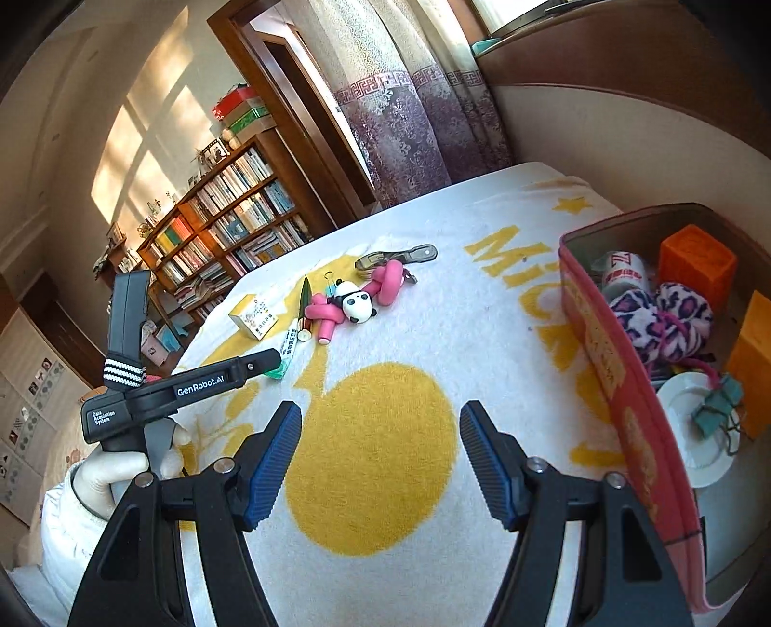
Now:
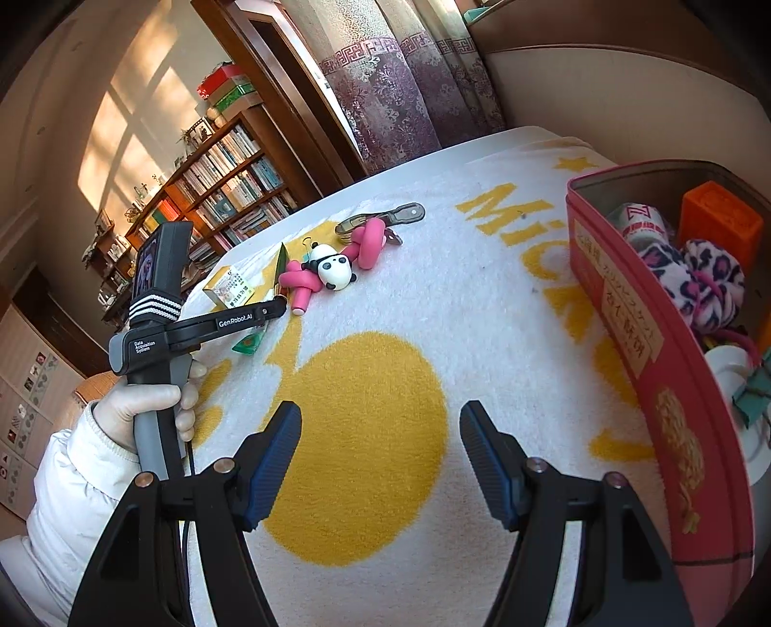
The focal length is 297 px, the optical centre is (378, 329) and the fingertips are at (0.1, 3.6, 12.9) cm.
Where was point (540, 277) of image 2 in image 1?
[536, 316]
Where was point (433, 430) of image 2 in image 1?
[445, 443]
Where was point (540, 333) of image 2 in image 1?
[533, 364]
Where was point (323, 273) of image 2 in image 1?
[347, 308]
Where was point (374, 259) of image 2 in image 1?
[393, 297]
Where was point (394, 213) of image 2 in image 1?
[410, 252]
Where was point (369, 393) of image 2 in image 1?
[391, 414]
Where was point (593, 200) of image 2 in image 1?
[581, 252]
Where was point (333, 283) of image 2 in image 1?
[357, 317]
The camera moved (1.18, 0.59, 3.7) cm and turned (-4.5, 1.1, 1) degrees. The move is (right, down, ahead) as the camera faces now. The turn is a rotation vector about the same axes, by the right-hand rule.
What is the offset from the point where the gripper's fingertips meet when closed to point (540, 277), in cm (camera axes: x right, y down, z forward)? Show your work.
In image 1: (536, 316)
Lens distortion: too large to triangulate
Estimated depth ≈ 17.5 cm
Right of the camera ≈ 10.8 cm
Down from the camera ≈ -3.5 cm
From the fingertips = (right, down, depth) − fingertips = (10.8, -3.5, 17.5) − (0.1, 3.6, 12.9) = (10.7, -7.1, 4.6) cm
Between the fingers? no
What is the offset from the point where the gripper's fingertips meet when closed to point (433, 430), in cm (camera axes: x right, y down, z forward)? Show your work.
In image 1: (445, 443)
Lens distortion: too large to triangulate
Estimated depth ≈ 14.3 cm
Right of the camera ≈ 2.8 cm
Down from the camera ≈ 5.1 cm
From the fingertips = (right, down, depth) − fingertips = (2.8, 5.1, 14.3) − (0.1, 3.6, 12.9) = (2.7, 1.5, 1.4) cm
Between the fingers? maybe
